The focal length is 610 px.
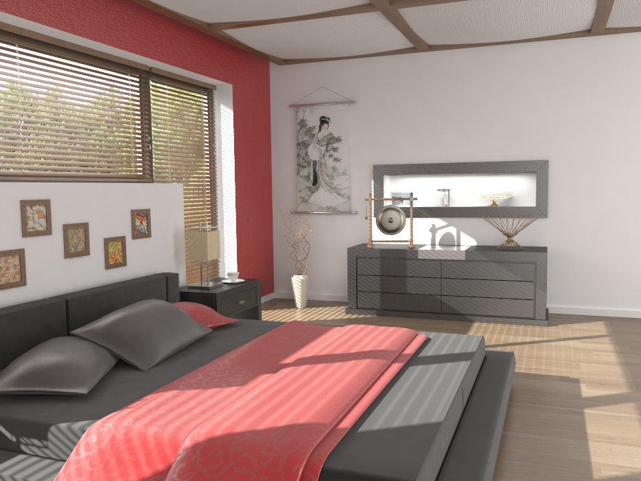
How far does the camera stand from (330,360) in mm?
2792

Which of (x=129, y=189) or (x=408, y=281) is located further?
(x=408, y=281)

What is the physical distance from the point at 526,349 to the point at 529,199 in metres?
1.90

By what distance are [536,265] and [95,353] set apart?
140 inches

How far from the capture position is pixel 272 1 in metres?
3.85

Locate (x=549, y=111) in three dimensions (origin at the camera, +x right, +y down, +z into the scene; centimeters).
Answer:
(201, -114, 537)

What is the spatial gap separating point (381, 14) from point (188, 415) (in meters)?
3.26

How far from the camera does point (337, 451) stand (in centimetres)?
194

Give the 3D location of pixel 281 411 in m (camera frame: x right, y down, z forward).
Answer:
(-0.14, 0.60, 2.15)

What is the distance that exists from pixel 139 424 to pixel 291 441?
1.88 feet

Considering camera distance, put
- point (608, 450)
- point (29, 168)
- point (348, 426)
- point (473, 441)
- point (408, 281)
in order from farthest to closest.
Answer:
point (408, 281) > point (29, 168) > point (608, 450) > point (473, 441) > point (348, 426)

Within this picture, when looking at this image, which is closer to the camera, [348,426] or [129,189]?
[348,426]

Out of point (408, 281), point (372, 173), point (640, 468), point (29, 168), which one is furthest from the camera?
point (372, 173)

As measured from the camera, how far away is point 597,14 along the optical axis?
4374 mm

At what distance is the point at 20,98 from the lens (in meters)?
3.64

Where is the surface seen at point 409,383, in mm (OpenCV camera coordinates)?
(378, 610, 2602)

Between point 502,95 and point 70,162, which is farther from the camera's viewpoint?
point 502,95

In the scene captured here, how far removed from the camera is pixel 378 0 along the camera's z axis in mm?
3980

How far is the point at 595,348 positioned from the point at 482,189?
80.6 inches

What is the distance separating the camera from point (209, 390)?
246 centimetres

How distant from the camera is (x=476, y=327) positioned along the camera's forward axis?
4990mm

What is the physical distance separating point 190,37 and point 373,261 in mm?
2434

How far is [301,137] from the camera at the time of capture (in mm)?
6195
